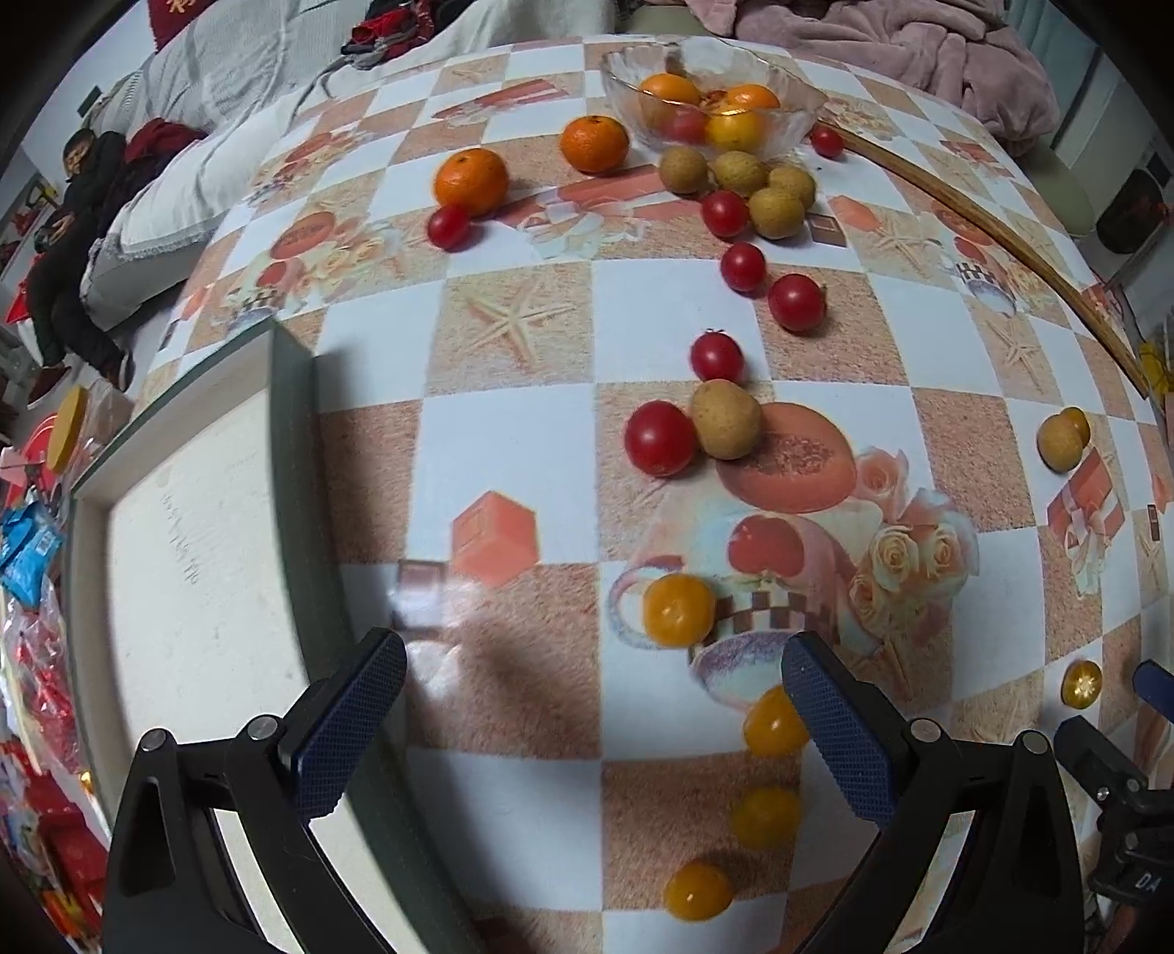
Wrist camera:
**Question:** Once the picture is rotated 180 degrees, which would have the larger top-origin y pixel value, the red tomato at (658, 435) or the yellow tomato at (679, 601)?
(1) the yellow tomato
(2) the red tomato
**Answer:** 2

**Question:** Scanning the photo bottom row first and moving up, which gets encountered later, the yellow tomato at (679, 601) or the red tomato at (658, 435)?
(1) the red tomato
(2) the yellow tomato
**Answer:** 1

